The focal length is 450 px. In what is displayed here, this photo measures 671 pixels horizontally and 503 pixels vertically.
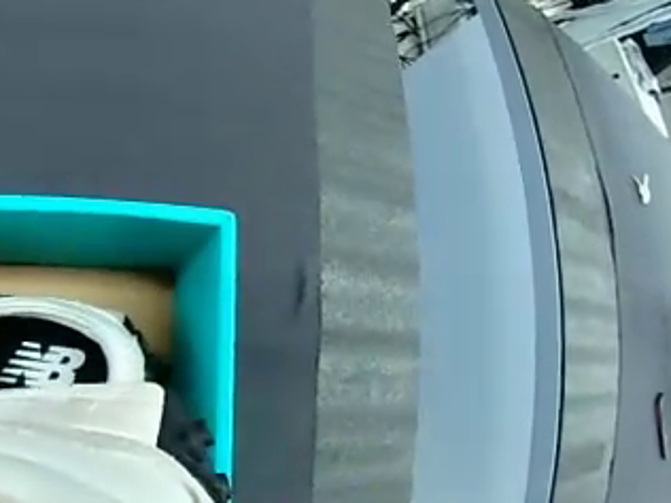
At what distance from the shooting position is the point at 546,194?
0.68 meters

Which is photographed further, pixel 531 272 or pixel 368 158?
pixel 531 272

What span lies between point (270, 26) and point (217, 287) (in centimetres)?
36.4

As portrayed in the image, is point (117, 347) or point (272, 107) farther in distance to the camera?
point (272, 107)

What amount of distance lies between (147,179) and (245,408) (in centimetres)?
21.1

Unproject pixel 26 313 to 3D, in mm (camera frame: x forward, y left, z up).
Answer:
(206, 170, -27)

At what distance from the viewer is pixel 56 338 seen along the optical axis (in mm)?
241

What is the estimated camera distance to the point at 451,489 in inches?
28.97

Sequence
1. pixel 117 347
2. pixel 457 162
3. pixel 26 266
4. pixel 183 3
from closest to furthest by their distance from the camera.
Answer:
pixel 117 347
pixel 26 266
pixel 183 3
pixel 457 162

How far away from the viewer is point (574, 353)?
63.2cm

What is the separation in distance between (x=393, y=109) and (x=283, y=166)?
183 millimetres

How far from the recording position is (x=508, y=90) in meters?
0.75

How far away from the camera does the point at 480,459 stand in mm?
697

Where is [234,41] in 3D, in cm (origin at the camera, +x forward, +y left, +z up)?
(43.3, 9.2, 22.8)

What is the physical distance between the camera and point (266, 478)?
13.52 inches

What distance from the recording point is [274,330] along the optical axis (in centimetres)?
37.9

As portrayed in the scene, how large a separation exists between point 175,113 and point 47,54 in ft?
0.47

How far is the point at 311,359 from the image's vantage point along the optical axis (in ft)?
1.28

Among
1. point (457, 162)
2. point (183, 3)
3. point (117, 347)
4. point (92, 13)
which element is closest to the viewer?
point (117, 347)

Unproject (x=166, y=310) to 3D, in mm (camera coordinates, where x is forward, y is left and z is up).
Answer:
(329, 130, -44)

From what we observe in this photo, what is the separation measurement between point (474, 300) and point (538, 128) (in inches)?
13.11

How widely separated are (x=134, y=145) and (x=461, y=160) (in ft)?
2.20

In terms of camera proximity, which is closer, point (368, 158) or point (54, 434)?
point (54, 434)
